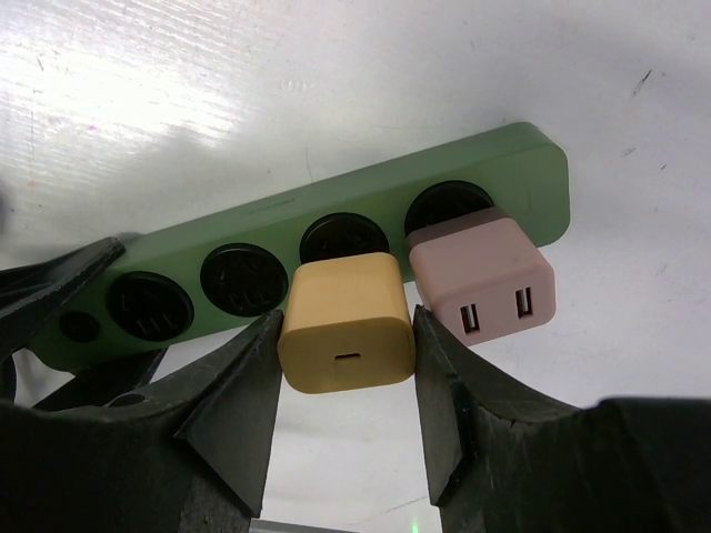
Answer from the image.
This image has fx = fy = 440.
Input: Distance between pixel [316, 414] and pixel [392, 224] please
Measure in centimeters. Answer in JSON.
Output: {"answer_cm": 15.9}
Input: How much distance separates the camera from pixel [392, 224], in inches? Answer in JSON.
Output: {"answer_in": 6.7}
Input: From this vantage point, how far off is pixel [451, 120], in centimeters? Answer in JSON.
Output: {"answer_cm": 18.1}
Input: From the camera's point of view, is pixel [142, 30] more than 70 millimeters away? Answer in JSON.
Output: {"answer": true}
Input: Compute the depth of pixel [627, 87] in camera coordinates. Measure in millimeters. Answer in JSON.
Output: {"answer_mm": 176}
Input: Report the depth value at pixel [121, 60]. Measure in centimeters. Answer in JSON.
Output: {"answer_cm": 16.4}
